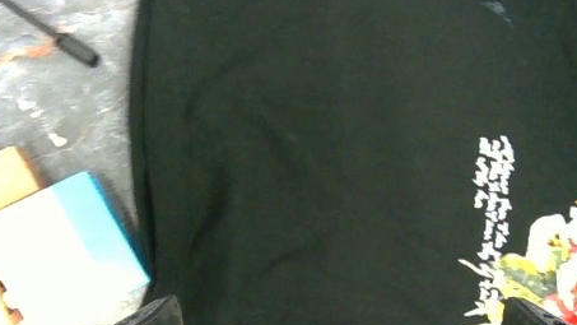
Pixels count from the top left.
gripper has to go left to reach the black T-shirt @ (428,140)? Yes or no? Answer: no
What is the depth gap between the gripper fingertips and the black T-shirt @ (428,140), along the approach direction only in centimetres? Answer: Ignoring sideways offset, the black T-shirt @ (428,140) is ahead of the fingertips along the gripper's pointing direction by 19.3 cm.
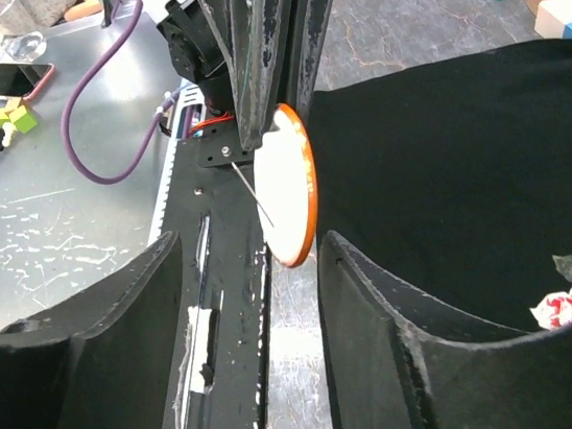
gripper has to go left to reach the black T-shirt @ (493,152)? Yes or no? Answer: no
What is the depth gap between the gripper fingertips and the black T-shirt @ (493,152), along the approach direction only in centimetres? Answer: Ignoring sideways offset, the black T-shirt @ (493,152) is ahead of the fingertips along the gripper's pointing direction by 19.2 cm.
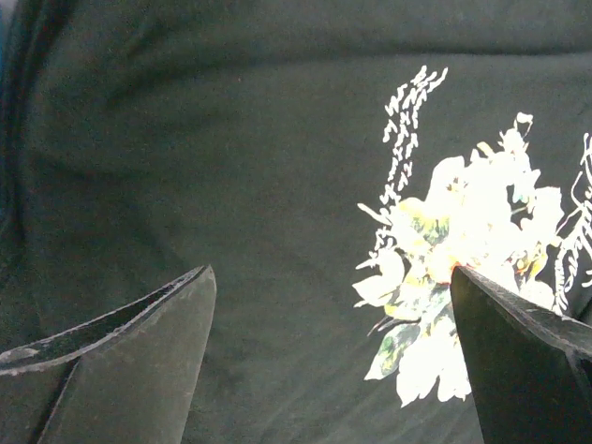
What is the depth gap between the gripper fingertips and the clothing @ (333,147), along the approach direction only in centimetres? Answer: Ignoring sideways offset, the clothing @ (333,147) is ahead of the fingertips along the gripper's pointing direction by 7.9 cm.
